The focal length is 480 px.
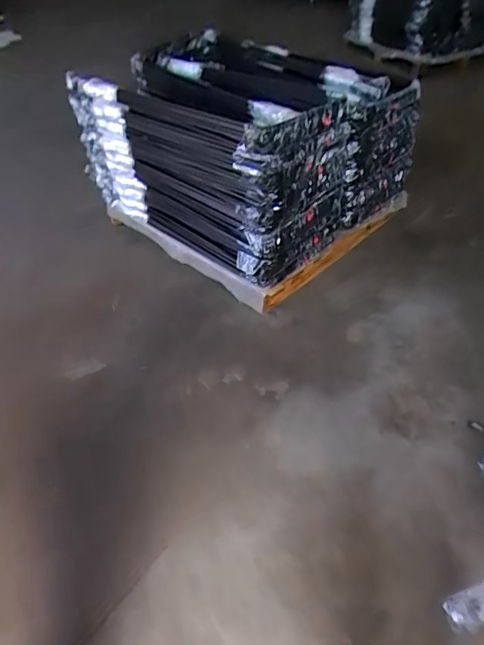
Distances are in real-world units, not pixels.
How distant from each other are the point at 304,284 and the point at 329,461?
0.703 meters

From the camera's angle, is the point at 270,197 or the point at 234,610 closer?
the point at 234,610

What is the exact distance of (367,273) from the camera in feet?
6.142

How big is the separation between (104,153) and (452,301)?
4.495 feet

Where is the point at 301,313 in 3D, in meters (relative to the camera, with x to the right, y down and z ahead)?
(0.214, -0.034, 1.729)

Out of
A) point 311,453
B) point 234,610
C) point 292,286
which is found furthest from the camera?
point 292,286

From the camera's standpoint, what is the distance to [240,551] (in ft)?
3.957

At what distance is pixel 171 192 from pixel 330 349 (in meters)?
0.800

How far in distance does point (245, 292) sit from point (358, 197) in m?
0.574

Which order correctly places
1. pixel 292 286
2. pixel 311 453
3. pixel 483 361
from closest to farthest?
pixel 311 453 → pixel 483 361 → pixel 292 286

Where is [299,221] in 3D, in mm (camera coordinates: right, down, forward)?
(191, -339, 1607)

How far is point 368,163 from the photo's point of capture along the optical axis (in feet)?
5.769

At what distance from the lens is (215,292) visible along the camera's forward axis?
72.21 inches

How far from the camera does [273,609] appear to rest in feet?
3.716

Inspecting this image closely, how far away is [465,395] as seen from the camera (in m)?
1.523

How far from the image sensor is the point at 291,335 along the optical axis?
1.667m

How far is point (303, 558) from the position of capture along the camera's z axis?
47.64 inches

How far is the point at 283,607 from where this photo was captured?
1.137 m

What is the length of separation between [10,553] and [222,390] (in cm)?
74.0

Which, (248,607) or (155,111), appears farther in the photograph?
(155,111)

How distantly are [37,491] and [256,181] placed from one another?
1.073 metres

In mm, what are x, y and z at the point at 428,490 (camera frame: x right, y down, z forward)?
(501, 452, 1294)

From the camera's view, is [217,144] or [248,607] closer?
[248,607]
